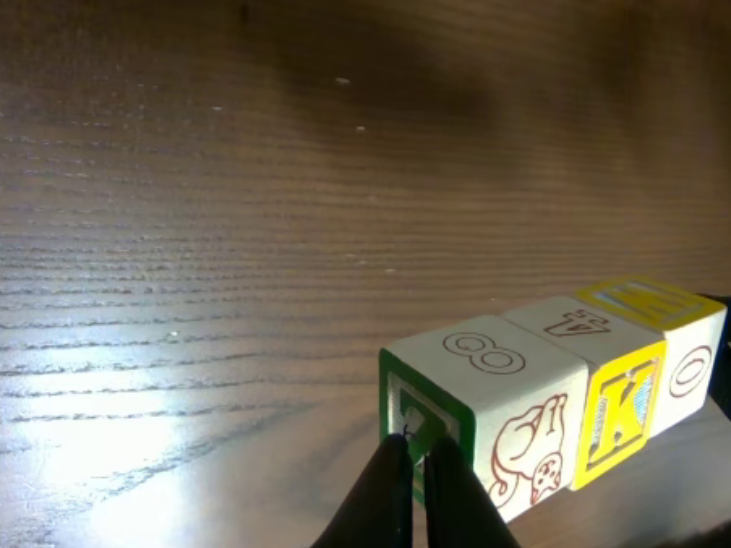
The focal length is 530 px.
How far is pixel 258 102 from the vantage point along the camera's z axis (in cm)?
17.9

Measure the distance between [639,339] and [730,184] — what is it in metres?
0.261

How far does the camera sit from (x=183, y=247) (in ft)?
0.602

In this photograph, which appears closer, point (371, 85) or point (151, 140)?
point (151, 140)

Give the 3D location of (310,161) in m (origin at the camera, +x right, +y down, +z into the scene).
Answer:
(-0.019, -0.040, 0.192)

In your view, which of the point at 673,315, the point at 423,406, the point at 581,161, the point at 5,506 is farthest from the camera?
the point at 581,161

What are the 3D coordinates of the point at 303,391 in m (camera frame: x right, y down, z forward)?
(-0.025, 0.048, 0.218)

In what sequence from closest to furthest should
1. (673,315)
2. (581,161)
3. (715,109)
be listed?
(673,315) → (581,161) → (715,109)

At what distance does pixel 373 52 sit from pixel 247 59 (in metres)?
0.045

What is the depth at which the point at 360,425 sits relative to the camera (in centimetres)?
23.5

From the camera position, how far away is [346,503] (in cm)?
6.9

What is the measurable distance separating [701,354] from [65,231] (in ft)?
0.599

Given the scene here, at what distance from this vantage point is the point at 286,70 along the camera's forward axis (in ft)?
0.590

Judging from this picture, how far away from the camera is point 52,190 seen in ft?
0.538

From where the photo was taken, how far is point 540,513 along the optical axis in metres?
0.311

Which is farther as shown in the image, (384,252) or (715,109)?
(715,109)

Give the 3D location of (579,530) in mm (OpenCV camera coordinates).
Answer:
(142, 172, 336)

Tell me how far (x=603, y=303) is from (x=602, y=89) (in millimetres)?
157

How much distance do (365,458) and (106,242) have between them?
14.2cm

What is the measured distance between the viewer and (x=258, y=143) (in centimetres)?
18.3

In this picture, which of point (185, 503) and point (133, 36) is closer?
point (133, 36)

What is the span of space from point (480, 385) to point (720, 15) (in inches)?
11.12

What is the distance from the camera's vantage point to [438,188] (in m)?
0.217
